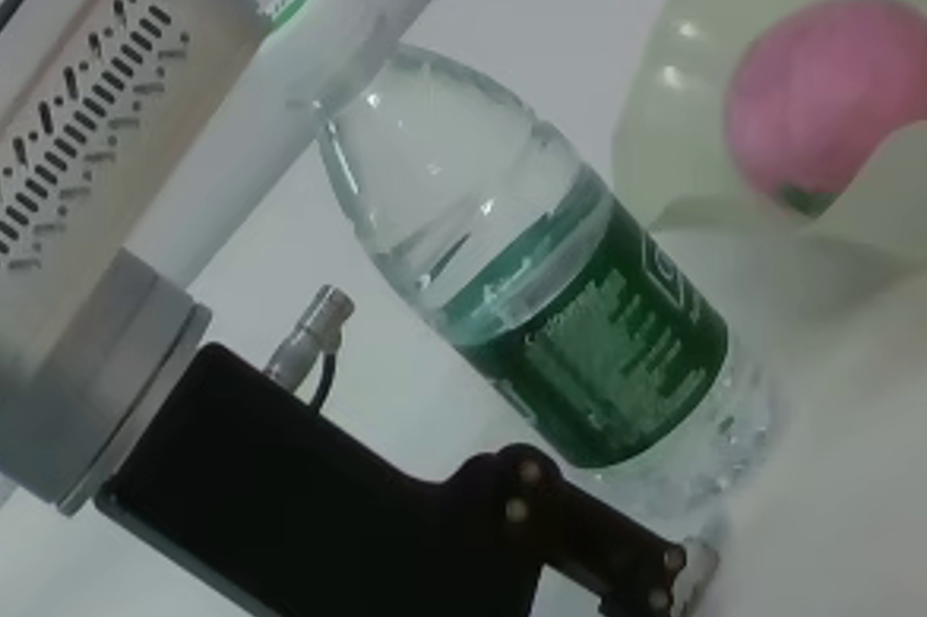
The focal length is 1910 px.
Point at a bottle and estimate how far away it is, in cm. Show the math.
Position in the image: (476, 207)
Opposite edges: (273, 9), (741, 476)
Size in pixels = √((741 - 273)² + (476 - 9)²) = 661 px
True size ≈ 18.1 cm
Distance = focal length × true size / size in pixels = 1910 × 18.1 / 661 = 52.3 cm
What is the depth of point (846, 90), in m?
0.530
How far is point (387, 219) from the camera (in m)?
0.498
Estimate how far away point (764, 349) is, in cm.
56.7
